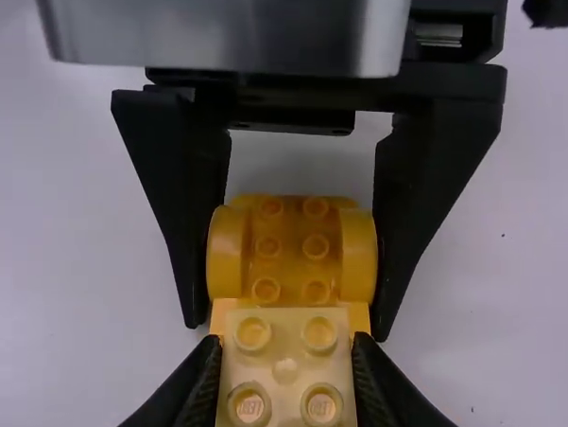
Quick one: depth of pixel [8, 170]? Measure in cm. Somewhere near 18.4 cm.
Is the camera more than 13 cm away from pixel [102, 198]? Yes
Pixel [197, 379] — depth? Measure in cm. I'd say 7.0 cm.
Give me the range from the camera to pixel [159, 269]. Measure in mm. It's about 152 mm away.
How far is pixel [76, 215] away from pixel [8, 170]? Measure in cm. approx 5.1 cm
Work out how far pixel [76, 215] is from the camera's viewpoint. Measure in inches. Roughly 6.6 in.
